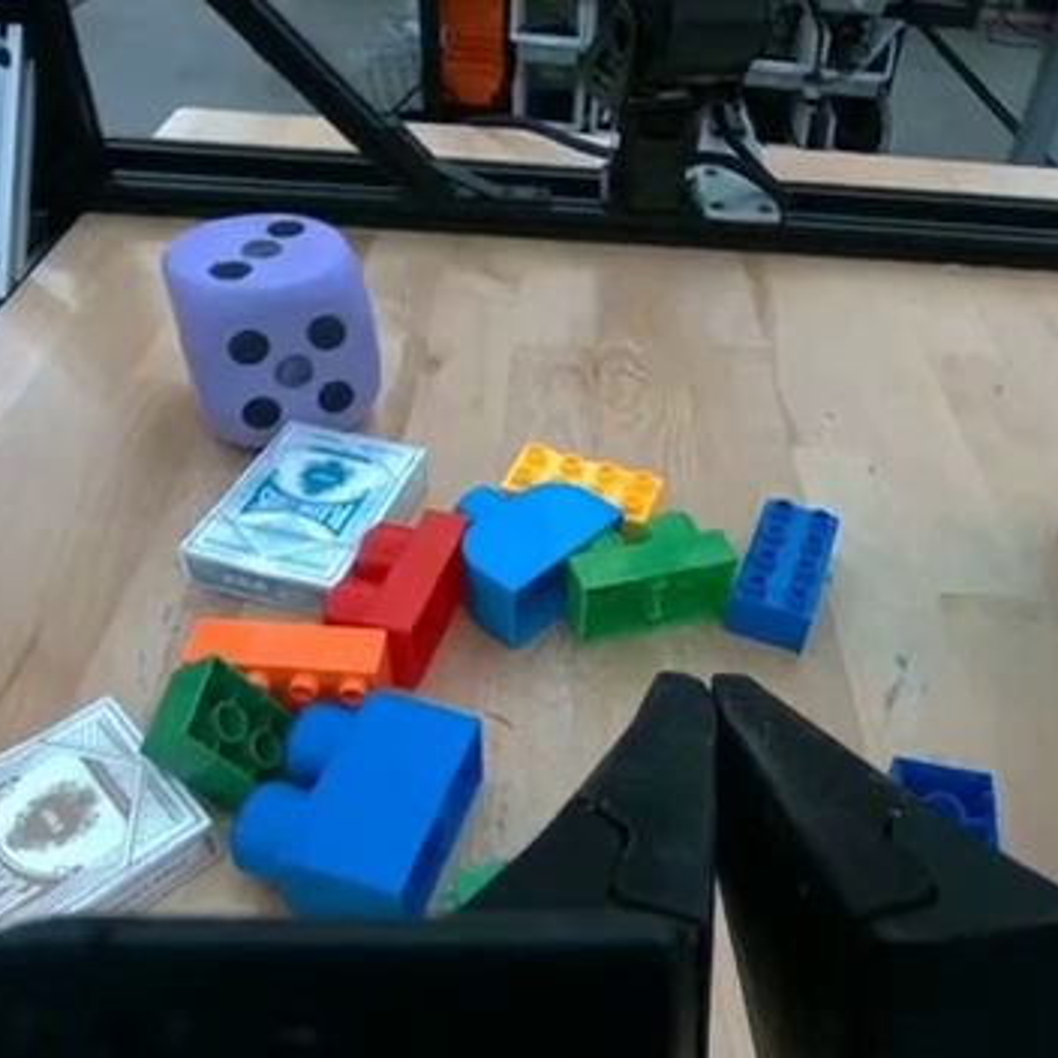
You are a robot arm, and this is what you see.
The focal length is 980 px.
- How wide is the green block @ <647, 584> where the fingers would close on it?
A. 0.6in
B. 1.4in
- B. 1.4in
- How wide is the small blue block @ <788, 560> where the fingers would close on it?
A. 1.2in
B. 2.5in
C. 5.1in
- A. 1.2in
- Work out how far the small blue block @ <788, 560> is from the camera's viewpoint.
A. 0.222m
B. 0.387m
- B. 0.387m
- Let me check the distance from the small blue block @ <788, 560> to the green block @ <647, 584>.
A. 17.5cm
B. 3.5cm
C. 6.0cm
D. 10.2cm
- C. 6.0cm
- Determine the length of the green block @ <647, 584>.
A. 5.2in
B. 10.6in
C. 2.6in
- C. 2.6in
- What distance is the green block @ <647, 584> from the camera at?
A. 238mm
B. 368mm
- B. 368mm
